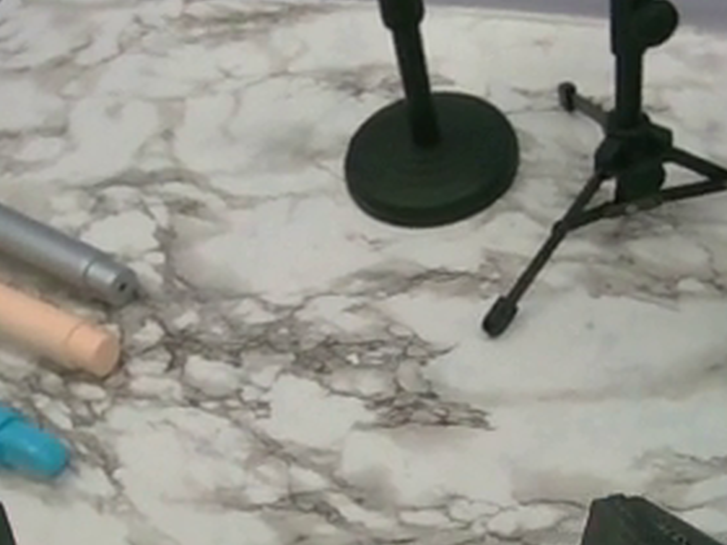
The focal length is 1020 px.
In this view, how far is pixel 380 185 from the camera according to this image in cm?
64.0

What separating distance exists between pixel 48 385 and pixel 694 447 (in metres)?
0.368

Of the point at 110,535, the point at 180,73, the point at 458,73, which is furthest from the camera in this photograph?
the point at 180,73

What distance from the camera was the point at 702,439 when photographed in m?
0.497

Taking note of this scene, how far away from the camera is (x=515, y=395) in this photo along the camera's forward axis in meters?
0.535

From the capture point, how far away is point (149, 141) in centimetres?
73.6

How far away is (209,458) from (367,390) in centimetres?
9.4

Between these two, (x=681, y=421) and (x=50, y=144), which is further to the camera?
(x=50, y=144)

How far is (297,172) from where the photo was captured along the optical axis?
2.244ft

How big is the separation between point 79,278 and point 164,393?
9.7 cm

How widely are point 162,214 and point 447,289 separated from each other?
209 millimetres

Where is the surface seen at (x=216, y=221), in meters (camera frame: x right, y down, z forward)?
(-0.096, -0.032, 0.668)

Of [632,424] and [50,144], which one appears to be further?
[50,144]

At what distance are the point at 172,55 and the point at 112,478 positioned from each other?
375 millimetres

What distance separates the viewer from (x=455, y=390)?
54.4 cm

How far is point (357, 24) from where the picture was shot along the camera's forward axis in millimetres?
778

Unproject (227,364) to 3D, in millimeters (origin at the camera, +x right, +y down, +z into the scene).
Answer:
(-79, 54, 588)

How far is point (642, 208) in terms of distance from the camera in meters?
0.586

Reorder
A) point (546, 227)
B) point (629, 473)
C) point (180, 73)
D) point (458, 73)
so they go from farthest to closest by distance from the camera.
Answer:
point (180, 73), point (458, 73), point (546, 227), point (629, 473)

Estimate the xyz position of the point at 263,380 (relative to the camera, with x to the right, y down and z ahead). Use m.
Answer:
(-0.057, 0.062, 0.575)

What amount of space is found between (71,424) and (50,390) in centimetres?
3.2

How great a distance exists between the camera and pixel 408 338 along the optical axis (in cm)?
57.4

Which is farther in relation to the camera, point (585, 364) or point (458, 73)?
point (458, 73)
